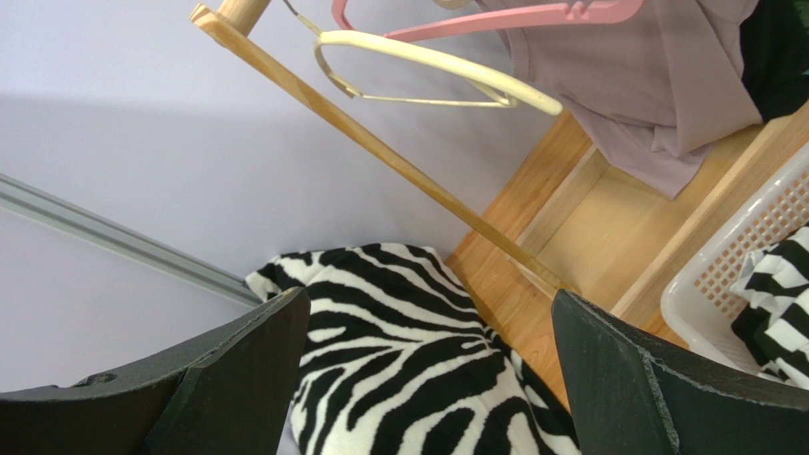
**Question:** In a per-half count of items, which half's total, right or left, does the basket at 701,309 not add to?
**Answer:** left

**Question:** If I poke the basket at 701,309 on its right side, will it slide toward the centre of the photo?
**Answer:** yes

